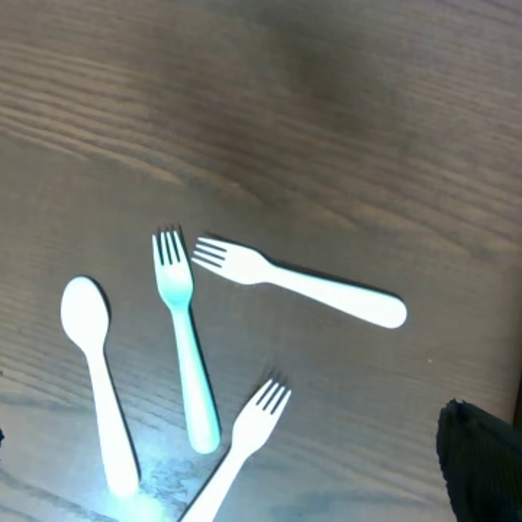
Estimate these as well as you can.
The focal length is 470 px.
When handing tools across in bottom-to-top image order, which of the handle at column 203, row 428 or the spoon at column 84, row 312 passes over first?
the handle
Turned a quarter turn clockwise, would the spoon at column 84, row 312 sit above the handle at column 203, row 428 in the picture?
yes
Which way does the white fork at column 235, row 261 slide in the picture if it's pulled toward the spoon at column 84, row 312, left or right?
left
Pulling a blind down over this picture from the top, which disappears first: the handle at column 203, row 428 or the white fork at column 235, row 261?
the white fork
